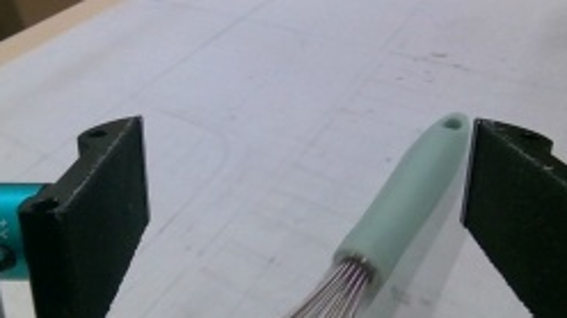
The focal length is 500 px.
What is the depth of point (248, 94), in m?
0.33
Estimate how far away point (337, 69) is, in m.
0.35
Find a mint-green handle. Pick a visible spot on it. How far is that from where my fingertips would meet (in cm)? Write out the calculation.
Where the fingertips would meet: at (300, 158), depth ≈ 11.4 cm
Mint-green handle: at (378, 241), depth ≈ 19.4 cm
Forward = object depth - fingertip depth = 19.4 - 11.4 = 8.0 cm
Right of the fingertips ≈ 3.7 cm
Down from the fingertips ≈ 3.8 cm
Straight-line distance = sqrt(forward^2 + right^2 + down^2) = sqrt(8.0^2 + 3.7^2 + 3.8^2) = 9.6 cm
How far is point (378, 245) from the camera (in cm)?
19.2
